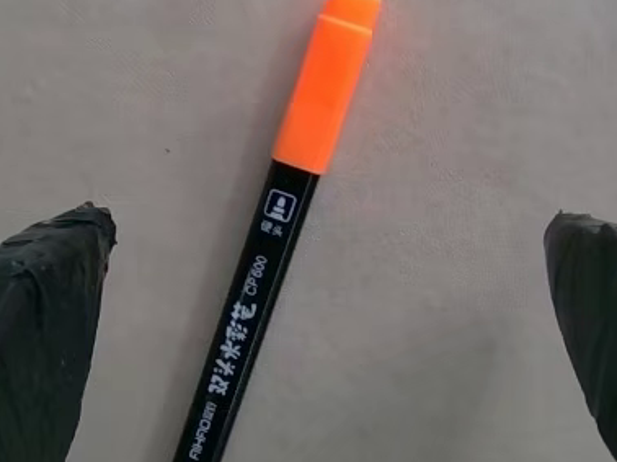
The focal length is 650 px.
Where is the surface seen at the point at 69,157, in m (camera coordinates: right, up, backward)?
(-0.048, 0.015, -0.124)

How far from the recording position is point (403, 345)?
13.2 cm

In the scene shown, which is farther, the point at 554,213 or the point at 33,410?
the point at 554,213

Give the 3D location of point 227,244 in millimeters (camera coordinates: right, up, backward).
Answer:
(-16, -3, -129)

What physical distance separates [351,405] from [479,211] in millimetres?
48

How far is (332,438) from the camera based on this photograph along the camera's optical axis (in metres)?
0.139

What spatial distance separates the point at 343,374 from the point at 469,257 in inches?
1.38

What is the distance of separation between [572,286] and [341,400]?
5.7cm

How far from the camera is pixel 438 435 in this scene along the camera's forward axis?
0.137 metres

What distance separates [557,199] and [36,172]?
0.101 meters

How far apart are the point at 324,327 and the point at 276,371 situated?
0.55 inches

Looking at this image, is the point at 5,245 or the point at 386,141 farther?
the point at 386,141

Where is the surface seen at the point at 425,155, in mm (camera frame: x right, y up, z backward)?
(22, 14, -122)

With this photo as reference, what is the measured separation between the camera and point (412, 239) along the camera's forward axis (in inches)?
4.99

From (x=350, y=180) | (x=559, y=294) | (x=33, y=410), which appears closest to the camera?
(x=33, y=410)

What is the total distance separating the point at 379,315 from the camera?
0.131 meters

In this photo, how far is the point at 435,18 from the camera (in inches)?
4.54

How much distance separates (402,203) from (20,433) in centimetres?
8.0

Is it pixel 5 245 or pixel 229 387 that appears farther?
pixel 229 387

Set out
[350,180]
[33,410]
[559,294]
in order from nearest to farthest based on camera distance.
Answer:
[33,410] < [559,294] < [350,180]

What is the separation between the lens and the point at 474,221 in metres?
0.125

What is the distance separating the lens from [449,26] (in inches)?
4.56

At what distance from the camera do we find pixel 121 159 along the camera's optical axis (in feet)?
0.407
